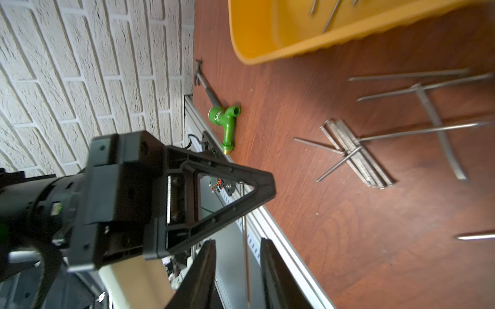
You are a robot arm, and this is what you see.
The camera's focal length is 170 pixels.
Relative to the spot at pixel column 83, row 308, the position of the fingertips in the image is higher.
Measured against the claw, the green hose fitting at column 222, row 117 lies left.
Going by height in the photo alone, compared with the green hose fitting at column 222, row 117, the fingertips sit lower.
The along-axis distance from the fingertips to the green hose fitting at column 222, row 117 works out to 0.287 m.
